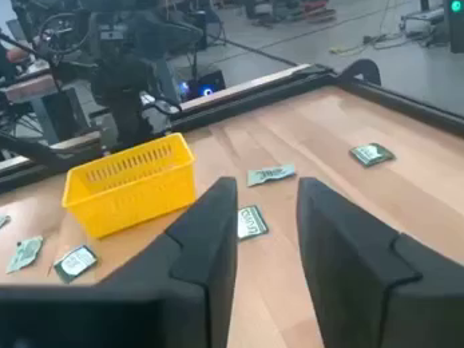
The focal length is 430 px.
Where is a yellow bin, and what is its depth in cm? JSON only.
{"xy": [130, 186], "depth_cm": 47.7}
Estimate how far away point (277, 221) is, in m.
0.441
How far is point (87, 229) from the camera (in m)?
0.486
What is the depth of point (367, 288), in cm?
6.7
